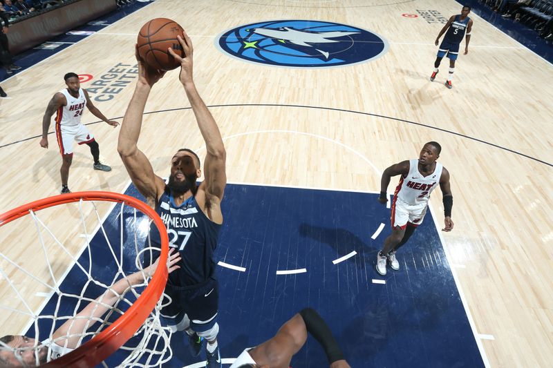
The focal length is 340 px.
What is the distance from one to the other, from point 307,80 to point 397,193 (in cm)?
580

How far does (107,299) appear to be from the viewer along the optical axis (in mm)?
2260

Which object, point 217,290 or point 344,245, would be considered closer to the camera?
point 217,290

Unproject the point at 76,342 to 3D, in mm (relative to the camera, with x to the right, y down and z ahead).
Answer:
(-1210, 957, 2076)

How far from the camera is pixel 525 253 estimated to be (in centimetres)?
436

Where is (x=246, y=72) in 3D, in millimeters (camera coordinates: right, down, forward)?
(-807, -2987, 9219)

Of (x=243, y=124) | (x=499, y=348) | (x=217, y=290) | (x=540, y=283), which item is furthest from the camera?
(x=243, y=124)

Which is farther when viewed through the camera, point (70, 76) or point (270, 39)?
point (270, 39)

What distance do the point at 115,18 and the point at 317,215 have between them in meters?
12.9

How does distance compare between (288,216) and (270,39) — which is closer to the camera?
(288,216)

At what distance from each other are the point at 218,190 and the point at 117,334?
103 cm

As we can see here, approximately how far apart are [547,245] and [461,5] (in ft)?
50.9

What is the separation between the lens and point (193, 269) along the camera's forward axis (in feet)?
8.24

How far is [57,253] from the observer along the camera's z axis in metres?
4.18

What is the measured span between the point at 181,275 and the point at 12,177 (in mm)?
4598

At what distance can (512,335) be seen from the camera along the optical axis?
3482 mm

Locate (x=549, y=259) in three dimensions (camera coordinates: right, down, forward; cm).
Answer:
(341, 94, 429)

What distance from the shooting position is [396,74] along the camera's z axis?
9.23 meters

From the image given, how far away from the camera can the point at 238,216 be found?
4719 mm

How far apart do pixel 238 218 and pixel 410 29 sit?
11601mm

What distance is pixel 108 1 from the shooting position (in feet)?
46.0

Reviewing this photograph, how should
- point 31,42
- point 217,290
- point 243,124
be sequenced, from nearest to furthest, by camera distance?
1. point 217,290
2. point 243,124
3. point 31,42

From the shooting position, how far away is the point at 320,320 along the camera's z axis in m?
2.51
